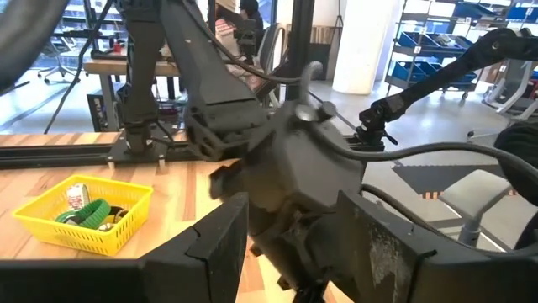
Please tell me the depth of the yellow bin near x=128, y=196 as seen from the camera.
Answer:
About 470 mm
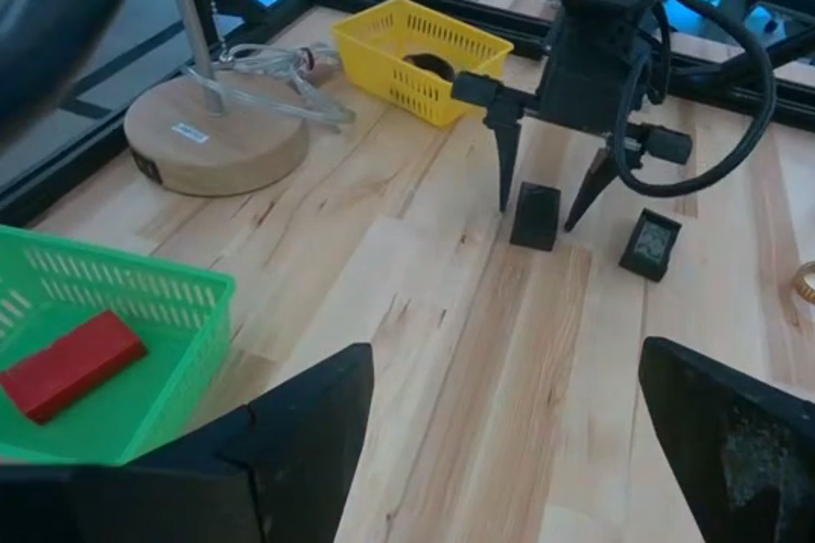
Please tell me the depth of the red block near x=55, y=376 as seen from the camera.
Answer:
About 269 mm
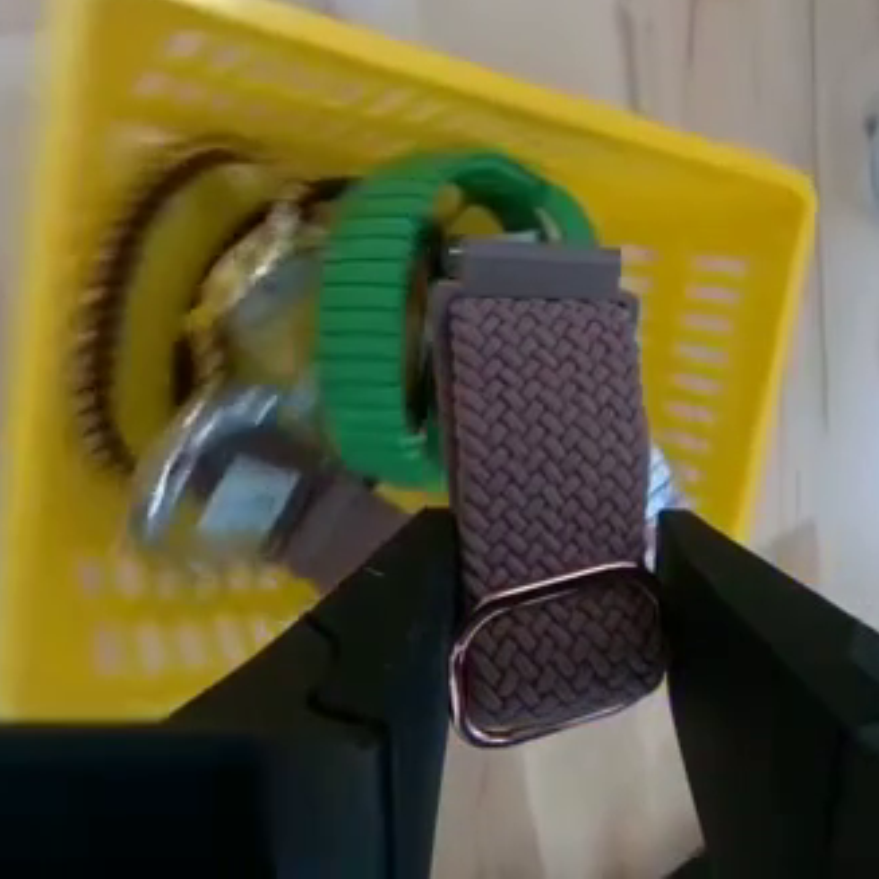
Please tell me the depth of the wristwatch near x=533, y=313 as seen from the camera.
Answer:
About 100 mm
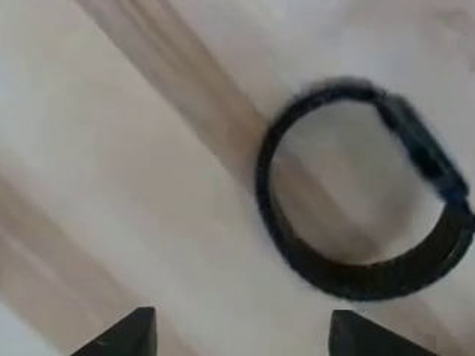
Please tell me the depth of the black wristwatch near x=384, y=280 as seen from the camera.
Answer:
About 151 mm
